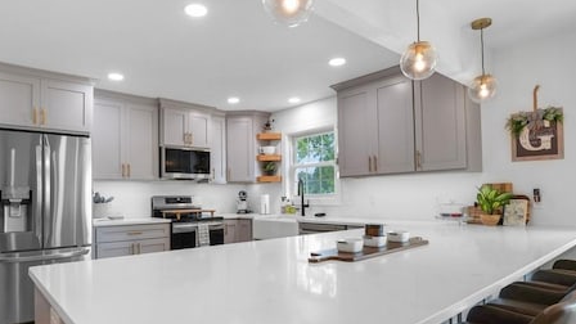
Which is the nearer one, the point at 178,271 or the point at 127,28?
the point at 178,271

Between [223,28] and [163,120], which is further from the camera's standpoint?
[163,120]

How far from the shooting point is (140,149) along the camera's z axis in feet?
14.3

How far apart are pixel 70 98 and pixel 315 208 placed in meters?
3.03

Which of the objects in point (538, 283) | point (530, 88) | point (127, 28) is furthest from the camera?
point (530, 88)

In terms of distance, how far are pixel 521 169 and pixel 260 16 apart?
2384 millimetres

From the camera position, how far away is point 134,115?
4.34 meters

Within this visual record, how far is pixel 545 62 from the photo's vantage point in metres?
3.17

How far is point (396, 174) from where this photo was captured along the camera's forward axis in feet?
12.4

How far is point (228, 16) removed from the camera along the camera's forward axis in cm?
256

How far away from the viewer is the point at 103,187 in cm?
432

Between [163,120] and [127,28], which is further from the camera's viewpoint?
[163,120]

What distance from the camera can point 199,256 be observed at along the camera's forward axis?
5.48 feet

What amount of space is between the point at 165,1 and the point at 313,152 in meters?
3.04

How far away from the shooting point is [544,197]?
310 centimetres

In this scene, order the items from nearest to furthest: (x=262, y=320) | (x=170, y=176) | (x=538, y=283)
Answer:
(x=262, y=320)
(x=538, y=283)
(x=170, y=176)

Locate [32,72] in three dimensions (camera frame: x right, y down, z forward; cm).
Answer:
(-235, -82, 334)

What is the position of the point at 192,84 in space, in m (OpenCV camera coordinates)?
(-1.03, -0.82, 3.99)

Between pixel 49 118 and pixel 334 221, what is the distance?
2.90 m

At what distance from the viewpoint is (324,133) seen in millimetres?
4917

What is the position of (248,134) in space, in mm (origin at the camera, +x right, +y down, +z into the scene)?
(-561, -376, 5265)

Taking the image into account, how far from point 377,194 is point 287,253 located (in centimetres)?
263

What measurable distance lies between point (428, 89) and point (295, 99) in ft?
5.63
